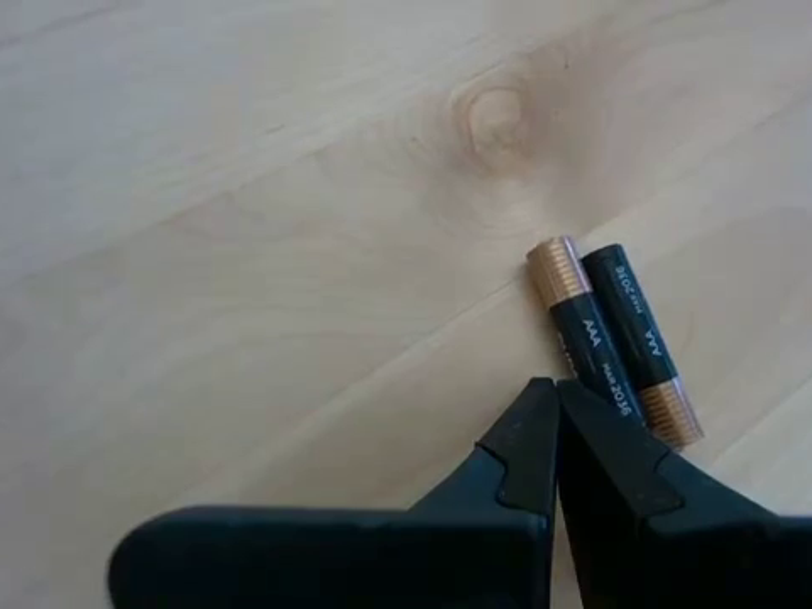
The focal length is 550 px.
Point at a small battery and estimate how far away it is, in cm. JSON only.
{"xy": [619, 295], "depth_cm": 11.0}
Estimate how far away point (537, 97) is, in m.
0.127
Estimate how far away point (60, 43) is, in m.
0.106
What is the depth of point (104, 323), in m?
0.095
